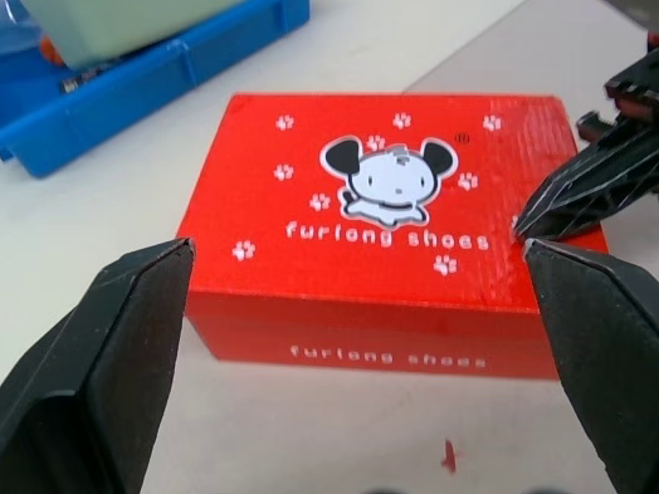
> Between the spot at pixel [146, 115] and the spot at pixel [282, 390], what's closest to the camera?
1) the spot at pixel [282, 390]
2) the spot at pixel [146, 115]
1)
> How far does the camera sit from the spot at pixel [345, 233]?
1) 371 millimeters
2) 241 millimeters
2)
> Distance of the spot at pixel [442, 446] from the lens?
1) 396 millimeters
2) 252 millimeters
2)
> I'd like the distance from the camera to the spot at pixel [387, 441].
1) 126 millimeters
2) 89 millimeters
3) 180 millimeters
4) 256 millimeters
4)
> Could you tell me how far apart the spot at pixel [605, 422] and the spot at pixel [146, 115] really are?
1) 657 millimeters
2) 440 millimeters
2)
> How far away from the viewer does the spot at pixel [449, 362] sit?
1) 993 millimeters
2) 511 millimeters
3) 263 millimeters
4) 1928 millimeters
3)
